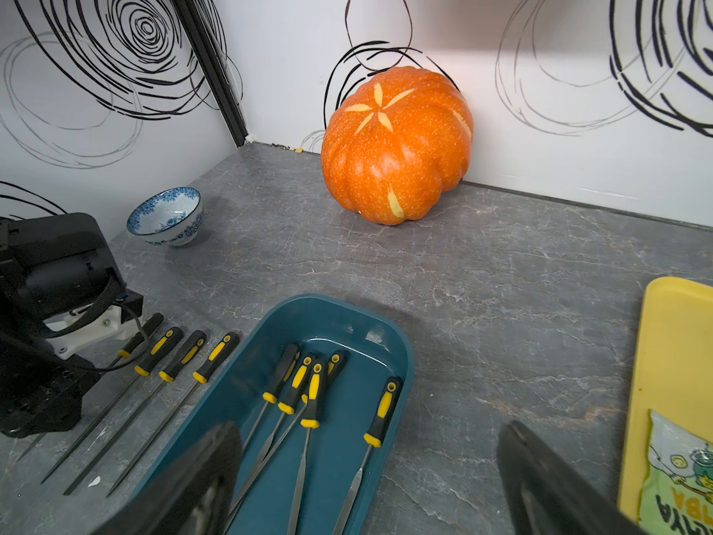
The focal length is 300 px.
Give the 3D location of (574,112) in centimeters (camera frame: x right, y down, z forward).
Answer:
(30.9, -20.5, 40.8)

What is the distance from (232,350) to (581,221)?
0.504 meters

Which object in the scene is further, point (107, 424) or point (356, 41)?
point (356, 41)

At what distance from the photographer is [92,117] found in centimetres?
56.5

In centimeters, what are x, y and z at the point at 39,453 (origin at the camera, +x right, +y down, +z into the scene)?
(-33.8, 18.6, 33.5)

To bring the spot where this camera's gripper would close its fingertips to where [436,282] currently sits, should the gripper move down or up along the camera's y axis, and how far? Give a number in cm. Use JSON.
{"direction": "up", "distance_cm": 3.2}

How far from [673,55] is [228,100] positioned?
2.654 feet

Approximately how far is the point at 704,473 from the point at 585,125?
390 mm

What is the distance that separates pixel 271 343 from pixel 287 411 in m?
0.066

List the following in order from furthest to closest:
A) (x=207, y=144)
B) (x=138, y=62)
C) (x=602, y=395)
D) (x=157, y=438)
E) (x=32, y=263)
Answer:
(x=207, y=144) > (x=138, y=62) > (x=157, y=438) > (x=602, y=395) > (x=32, y=263)

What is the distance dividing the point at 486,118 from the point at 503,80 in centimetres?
5.4

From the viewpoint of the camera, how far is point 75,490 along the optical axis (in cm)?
30.5

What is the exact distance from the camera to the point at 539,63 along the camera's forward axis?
0.399m

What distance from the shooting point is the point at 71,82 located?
53.1 centimetres

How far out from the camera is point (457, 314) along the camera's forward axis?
0.356 m

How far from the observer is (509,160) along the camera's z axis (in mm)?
492

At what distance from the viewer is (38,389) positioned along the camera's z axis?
0.274 m

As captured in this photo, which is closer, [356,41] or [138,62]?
[356,41]

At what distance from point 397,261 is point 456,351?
0.485 feet

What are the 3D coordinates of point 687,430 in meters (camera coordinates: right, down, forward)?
(0.282, 0.129, 0.242)

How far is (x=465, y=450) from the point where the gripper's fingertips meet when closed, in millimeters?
221

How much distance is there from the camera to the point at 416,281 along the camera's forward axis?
0.398 m

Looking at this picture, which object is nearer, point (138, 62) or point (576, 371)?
point (576, 371)

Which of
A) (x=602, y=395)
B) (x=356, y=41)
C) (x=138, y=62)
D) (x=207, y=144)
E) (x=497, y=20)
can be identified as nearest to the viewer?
(x=602, y=395)

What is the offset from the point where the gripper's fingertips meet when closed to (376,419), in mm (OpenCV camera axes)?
(15, 83, 187)

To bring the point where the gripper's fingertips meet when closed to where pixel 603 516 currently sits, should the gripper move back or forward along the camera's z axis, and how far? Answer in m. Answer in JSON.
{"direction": "back", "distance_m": 0.038}

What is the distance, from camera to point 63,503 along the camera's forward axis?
299 mm
